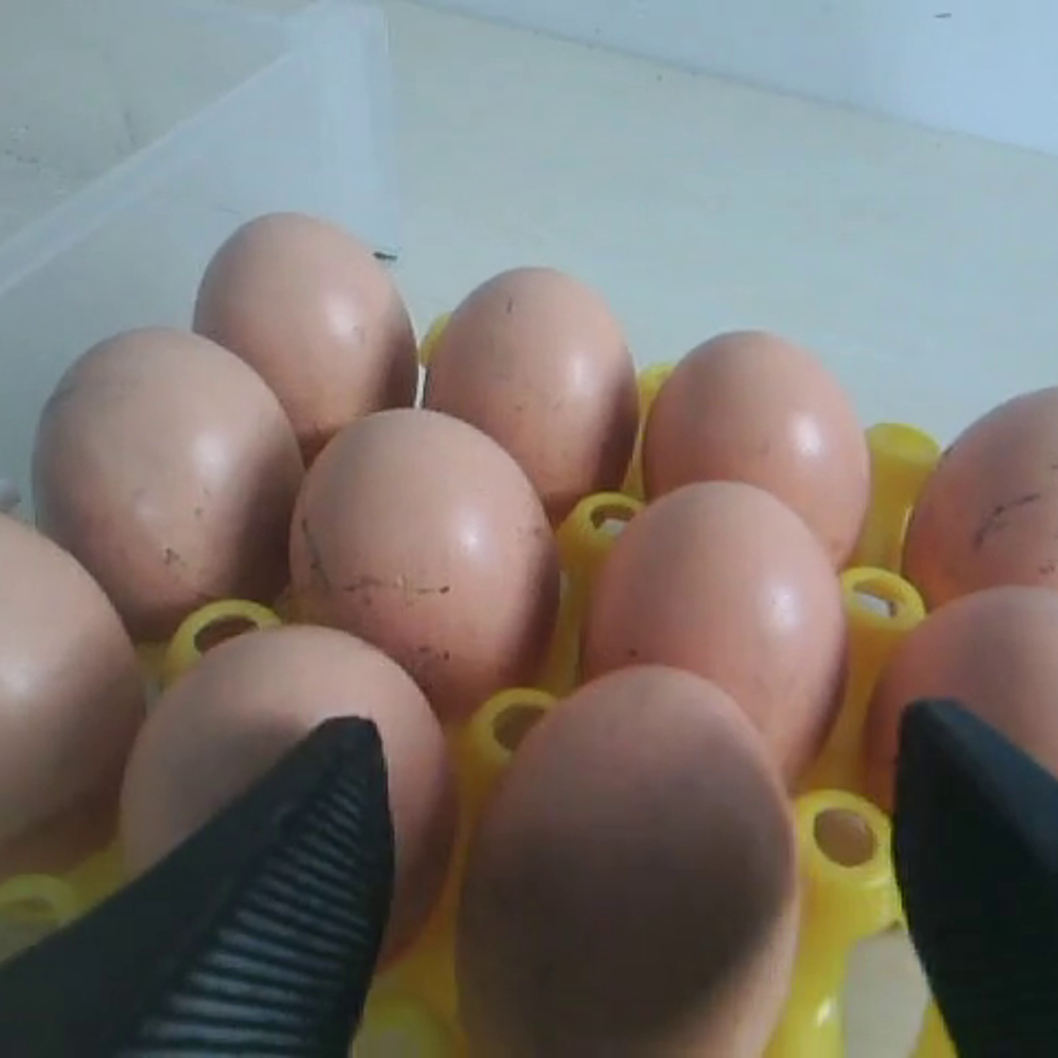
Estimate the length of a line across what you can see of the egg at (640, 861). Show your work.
Real size ~ 3.7 cm
Opposite edges: (470, 861), (796, 861)
Size in the image = 796 - 470 = 326 px
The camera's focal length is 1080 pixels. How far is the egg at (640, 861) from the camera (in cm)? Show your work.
Distance = focal length * real size / size in the image = 1080 * 3.7 / 326 = 12.3 cm
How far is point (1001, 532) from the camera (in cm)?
18.0
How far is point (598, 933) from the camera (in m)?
0.115
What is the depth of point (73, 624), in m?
0.147
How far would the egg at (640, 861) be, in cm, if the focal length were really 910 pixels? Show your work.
Distance = focal length * real size / size in the image = 910 * 3.7 / 326 = 10.3 cm
